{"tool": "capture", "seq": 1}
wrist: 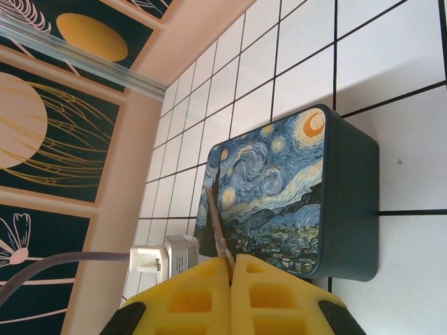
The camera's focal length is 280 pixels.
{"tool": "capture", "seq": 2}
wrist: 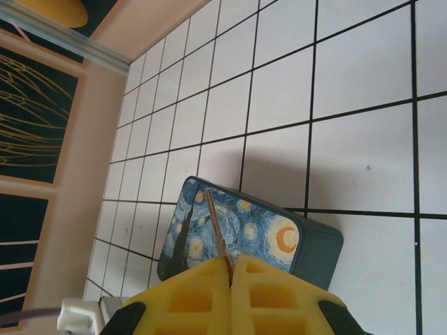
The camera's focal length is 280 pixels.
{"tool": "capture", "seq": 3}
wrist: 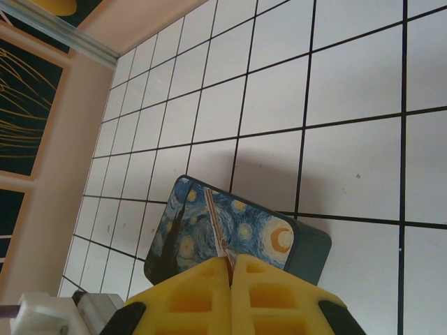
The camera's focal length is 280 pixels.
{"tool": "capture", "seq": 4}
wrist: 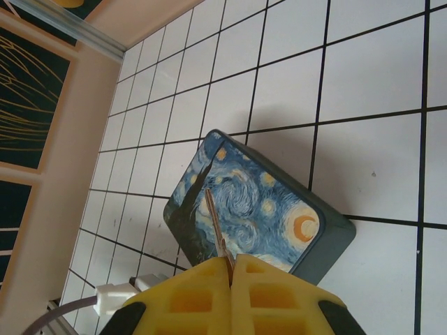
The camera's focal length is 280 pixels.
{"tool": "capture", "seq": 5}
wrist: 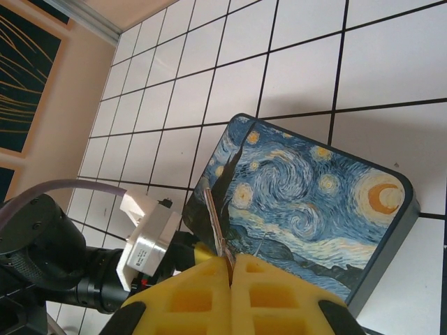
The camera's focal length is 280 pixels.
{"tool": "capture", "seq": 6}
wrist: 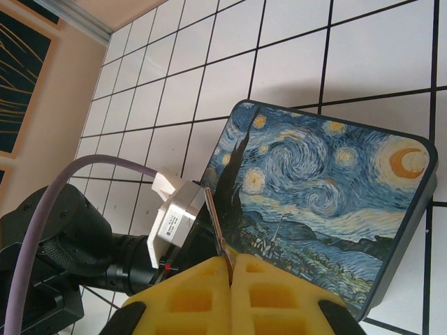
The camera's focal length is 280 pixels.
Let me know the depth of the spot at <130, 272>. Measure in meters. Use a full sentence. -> The spot at <130, 272> is at a depth of 0.254 m.
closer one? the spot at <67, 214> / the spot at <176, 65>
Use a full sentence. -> From the camera's viewpoint, the closer of the spot at <67, 214> and the spot at <176, 65> is the spot at <67, 214>.
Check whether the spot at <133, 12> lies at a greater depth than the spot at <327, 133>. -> Yes
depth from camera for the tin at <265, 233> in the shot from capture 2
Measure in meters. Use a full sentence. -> The range from the camera to the tin at <265, 233> in the shot from capture 2 is 0.229 m.
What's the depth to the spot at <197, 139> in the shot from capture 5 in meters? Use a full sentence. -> The camera is separated from the spot at <197, 139> in the shot from capture 5 by 0.424 m.
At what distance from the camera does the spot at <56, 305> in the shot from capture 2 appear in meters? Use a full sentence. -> The picture puts the spot at <56, 305> in the shot from capture 2 at a depth of 0.700 m.
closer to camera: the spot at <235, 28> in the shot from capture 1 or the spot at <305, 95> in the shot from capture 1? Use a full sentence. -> Of the spot at <235, 28> in the shot from capture 1 and the spot at <305, 95> in the shot from capture 1, the shallower in depth is the spot at <305, 95> in the shot from capture 1.
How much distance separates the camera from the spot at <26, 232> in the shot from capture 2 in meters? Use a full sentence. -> From where the picture was taken, the spot at <26, 232> in the shot from capture 2 is about 0.675 m away.
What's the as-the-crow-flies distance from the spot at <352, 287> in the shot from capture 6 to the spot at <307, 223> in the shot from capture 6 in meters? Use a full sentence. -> A string stretched from the spot at <352, 287> in the shot from capture 6 to the spot at <307, 223> in the shot from capture 6 would measure 0.049 m.
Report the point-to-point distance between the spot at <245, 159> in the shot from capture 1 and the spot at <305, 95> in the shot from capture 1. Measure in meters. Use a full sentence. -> The real-world distance between the spot at <245, 159> in the shot from capture 1 and the spot at <305, 95> in the shot from capture 1 is approximately 0.129 m.
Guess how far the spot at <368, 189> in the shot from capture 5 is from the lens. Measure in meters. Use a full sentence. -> The spot at <368, 189> in the shot from capture 5 sits 0.180 m from the camera.
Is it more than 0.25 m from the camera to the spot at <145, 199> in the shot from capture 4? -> Yes
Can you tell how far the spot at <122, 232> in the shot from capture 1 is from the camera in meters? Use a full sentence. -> The depth of the spot at <122, 232> in the shot from capture 1 is 0.788 m.
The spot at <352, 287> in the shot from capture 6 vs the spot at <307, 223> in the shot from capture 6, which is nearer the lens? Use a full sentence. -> The nearer to the camera, of the spot at <352, 287> in the shot from capture 6 and the spot at <307, 223> in the shot from capture 6, is the spot at <352, 287> in the shot from capture 6.
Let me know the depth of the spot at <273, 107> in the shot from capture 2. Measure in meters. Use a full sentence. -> Along the camera's viewing axis, the spot at <273, 107> in the shot from capture 2 is 0.356 m out.
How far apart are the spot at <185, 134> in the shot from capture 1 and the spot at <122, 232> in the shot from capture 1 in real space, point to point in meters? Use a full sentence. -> The real-world distance between the spot at <185, 134> in the shot from capture 1 and the spot at <122, 232> in the shot from capture 1 is approximately 0.370 m.
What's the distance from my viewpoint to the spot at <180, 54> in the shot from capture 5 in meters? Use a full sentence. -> Looking through the camera, the spot at <180, 54> in the shot from capture 5 is about 0.522 m away.
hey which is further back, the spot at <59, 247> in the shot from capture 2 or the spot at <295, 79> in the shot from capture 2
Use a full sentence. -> Checking the spot at <59, 247> in the shot from capture 2 against the spot at <295, 79> in the shot from capture 2, the farther from the camera turns out to be the spot at <59, 247> in the shot from capture 2.
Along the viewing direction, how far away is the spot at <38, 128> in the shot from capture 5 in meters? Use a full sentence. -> Looking through the camera, the spot at <38, 128> in the shot from capture 5 is about 0.666 m away.
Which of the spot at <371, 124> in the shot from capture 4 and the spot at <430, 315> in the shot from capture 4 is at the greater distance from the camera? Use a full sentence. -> Of the spot at <371, 124> in the shot from capture 4 and the spot at <430, 315> in the shot from capture 4, the more distant from the viewpoint is the spot at <371, 124> in the shot from capture 4.
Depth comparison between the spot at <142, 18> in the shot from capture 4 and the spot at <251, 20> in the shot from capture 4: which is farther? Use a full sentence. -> Between the spot at <251, 20> in the shot from capture 4 and the spot at <142, 18> in the shot from capture 4, the one that lies farther from the camera is the spot at <142, 18> in the shot from capture 4.
